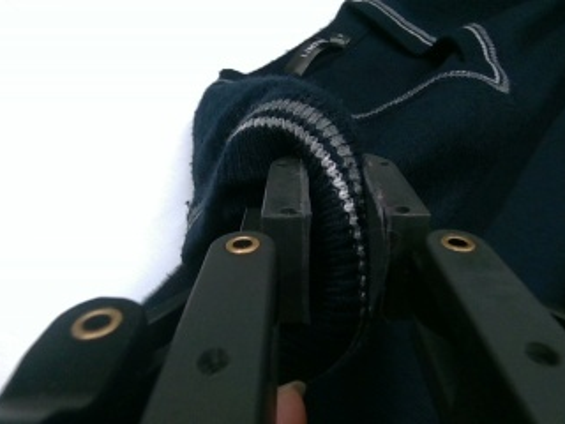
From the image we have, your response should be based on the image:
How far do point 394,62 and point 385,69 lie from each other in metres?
0.011

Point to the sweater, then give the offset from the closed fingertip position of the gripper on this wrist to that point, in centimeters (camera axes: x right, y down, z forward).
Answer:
(429, 98), offset (6.4, -5.4, 8.5)

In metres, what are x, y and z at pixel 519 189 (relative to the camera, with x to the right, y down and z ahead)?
(0.136, -0.013, 0.210)

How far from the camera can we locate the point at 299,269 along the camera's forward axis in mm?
85

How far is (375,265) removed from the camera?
0.092 meters

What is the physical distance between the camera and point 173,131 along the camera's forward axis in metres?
0.232

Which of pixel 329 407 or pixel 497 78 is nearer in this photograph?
pixel 329 407

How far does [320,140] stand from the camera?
108mm

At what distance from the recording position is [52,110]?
23.8 centimetres

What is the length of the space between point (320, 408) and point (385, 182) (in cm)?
9.9

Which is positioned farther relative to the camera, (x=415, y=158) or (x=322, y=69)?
(x=322, y=69)

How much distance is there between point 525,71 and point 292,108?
0.177m

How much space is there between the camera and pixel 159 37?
0.958 ft

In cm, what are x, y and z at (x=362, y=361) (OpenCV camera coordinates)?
(3.3, 6.1, 15.4)

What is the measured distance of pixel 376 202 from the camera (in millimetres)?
93

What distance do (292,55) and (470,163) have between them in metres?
0.153

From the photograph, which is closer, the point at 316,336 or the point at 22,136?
the point at 316,336

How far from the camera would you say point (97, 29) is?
29.5cm
